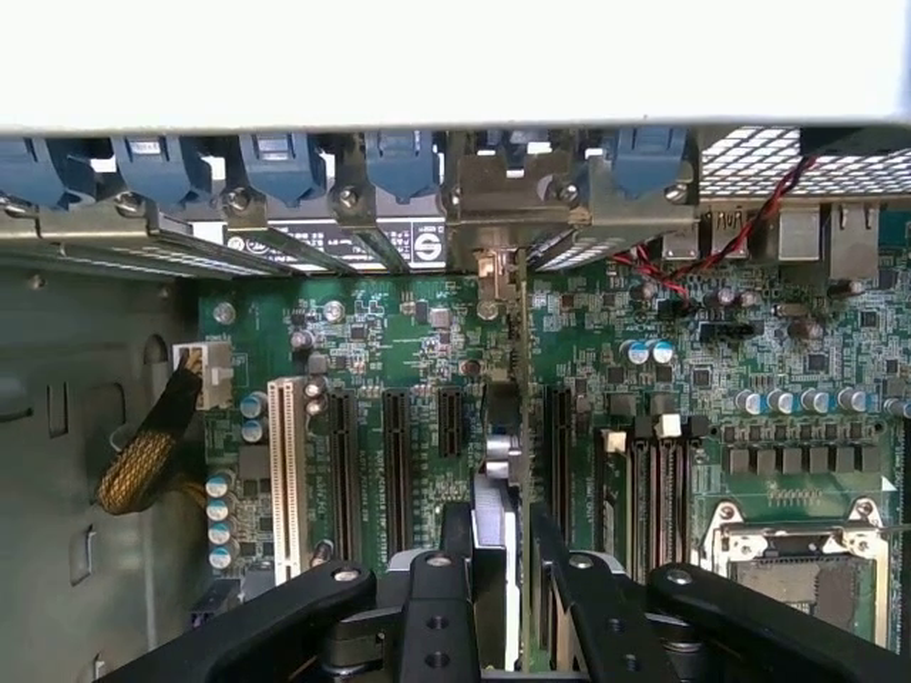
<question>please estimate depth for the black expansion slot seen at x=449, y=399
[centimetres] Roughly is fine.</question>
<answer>21 centimetres.</answer>
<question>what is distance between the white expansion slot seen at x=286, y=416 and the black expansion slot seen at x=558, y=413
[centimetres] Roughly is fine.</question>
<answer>approx 10 centimetres</answer>
